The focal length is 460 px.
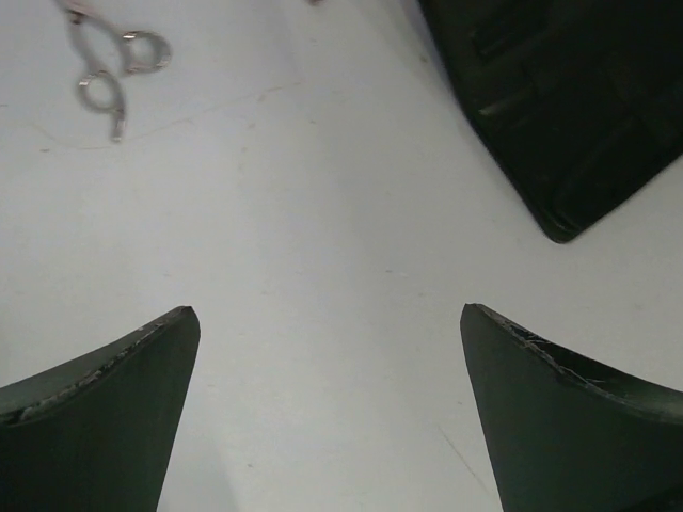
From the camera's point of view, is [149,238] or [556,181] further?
[556,181]

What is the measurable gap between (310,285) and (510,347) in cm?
19.0

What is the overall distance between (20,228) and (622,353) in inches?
15.63

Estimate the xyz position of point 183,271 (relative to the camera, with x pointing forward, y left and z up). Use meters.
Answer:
(0.277, 0.097, -0.009)

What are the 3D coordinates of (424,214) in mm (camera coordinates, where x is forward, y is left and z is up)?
(303, -54, 27)

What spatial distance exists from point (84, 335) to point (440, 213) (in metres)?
0.23

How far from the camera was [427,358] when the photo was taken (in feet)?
0.98

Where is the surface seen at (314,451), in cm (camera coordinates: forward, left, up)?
(28.5, 1.7, -12.2)

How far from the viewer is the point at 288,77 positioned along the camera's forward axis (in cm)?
29.2

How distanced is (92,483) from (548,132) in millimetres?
317

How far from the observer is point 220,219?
0.925 ft

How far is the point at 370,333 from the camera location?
0.29 m

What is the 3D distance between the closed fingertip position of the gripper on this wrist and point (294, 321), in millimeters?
141

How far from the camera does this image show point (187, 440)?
273 mm

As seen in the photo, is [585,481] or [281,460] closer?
[585,481]

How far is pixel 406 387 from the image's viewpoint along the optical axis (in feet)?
0.97

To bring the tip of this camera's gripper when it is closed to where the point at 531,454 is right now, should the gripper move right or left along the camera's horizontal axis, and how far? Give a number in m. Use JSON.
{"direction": "right", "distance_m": 0.045}

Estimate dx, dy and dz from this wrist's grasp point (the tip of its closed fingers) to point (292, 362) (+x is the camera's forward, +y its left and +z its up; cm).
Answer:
(13.6, 2.6, -4.7)

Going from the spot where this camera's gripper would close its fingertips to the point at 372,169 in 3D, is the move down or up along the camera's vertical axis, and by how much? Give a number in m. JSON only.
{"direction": "up", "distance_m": 0.076}

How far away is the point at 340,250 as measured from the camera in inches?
11.54

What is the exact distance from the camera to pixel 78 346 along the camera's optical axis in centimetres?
26.6

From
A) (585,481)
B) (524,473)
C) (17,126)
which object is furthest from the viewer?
(17,126)

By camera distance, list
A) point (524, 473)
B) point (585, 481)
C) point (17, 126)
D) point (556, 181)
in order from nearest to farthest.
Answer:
point (585, 481), point (524, 473), point (17, 126), point (556, 181)

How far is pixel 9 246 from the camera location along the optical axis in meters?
0.26

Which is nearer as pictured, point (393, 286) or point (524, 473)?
point (524, 473)

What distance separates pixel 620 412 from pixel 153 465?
0.333ft

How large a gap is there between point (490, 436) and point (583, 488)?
0.152 ft
